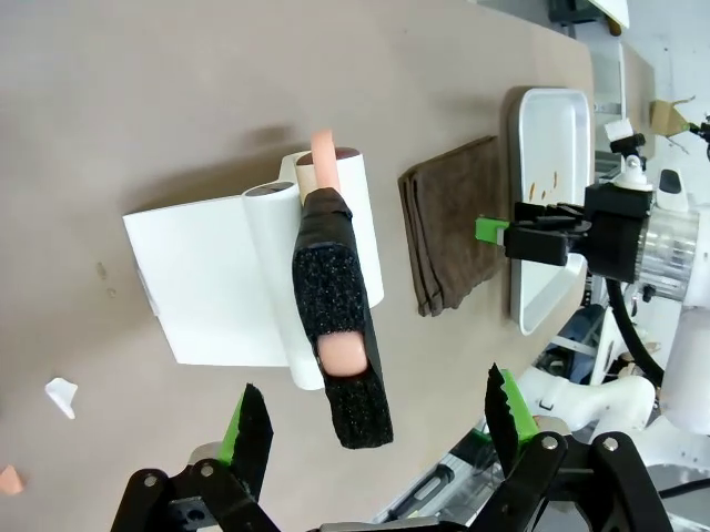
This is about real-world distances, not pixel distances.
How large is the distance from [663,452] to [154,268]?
3.239 ft

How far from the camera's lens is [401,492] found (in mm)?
508

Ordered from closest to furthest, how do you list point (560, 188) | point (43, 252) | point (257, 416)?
point (257, 416)
point (43, 252)
point (560, 188)

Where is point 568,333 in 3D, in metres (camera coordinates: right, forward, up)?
(1.232, 2.181, -0.278)

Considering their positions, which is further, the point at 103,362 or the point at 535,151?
the point at 535,151

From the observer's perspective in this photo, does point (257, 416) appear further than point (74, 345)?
No

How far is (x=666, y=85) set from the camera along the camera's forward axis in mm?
2391

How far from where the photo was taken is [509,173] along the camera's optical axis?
0.490 meters

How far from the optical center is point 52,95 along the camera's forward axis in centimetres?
15.0

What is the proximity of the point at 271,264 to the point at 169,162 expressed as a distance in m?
0.102

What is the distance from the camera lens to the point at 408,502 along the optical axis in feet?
2.691

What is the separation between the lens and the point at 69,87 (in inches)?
6.13

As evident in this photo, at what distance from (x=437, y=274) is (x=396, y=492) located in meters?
0.308

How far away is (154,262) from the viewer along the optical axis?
21.0 cm

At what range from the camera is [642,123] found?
5.927ft

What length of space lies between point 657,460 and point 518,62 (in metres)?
0.849

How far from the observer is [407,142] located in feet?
1.135

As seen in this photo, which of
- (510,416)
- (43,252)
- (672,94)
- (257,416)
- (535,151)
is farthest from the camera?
(672,94)

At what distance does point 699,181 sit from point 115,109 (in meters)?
3.310

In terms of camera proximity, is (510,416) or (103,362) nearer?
(510,416)

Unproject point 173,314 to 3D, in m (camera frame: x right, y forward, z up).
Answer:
(-0.115, 0.225, -0.017)

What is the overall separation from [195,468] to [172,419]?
0.622 feet

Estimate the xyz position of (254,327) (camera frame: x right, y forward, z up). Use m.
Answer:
(-0.060, 0.217, -0.023)
